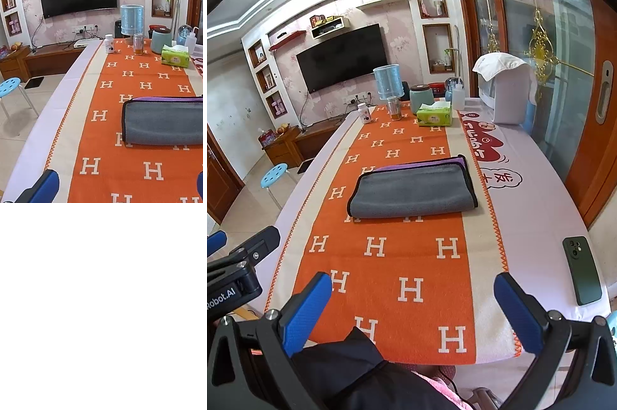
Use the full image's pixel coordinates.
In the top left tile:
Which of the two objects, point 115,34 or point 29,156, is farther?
point 115,34

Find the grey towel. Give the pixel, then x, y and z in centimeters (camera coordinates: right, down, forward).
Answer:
[171,125], at (19.3, 6.4, 42.4)

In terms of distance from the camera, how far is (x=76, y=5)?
2055 millimetres

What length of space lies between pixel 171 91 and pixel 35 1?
2543 mm

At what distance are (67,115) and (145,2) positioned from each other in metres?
2.035

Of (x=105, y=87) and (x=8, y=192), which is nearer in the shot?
(x=8, y=192)

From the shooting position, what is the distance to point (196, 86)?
582mm

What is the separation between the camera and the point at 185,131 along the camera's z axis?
1.303 feet

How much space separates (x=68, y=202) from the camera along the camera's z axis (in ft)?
1.003

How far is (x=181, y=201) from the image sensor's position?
268mm

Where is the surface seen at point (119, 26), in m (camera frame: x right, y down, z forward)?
(0.225, -1.055, 2.134)

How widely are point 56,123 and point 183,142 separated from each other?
38.0 centimetres

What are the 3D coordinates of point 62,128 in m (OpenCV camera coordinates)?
(-0.120, 0.079, 0.488)

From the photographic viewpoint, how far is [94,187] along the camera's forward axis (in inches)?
12.94

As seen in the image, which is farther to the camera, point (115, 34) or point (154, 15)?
point (115, 34)

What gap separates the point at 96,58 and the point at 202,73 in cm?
53.9

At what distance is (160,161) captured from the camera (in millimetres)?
356

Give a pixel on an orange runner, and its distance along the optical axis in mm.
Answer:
(140, 184), 319 mm

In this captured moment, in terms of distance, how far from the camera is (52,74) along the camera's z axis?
2441 mm
